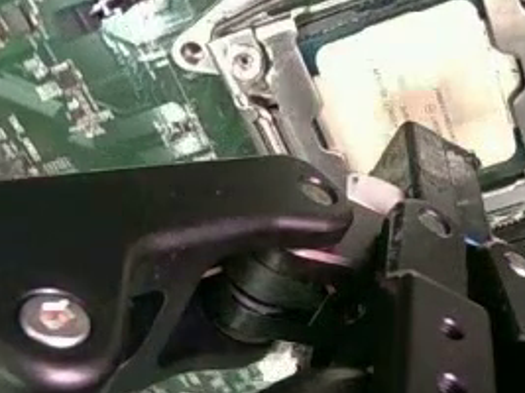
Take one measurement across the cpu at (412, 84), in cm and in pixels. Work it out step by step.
Real size ≈ 4.7 cm
Edges: (320, 92), (518, 77)
Size in pixels = √((518 − 320)² + (92 − 77)²) = 199 px
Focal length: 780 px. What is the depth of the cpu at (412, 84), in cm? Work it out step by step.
Distance = focal length × real size / size in pixels = 780 × 4.7 / 199 = 18.4 cm
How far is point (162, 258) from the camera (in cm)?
9.2
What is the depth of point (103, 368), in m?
0.07
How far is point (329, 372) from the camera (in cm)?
9.1
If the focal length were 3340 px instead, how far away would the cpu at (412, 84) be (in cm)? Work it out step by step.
Distance = focal length × real size / size in pixels = 3340 × 4.7 / 199 = 78.9 cm
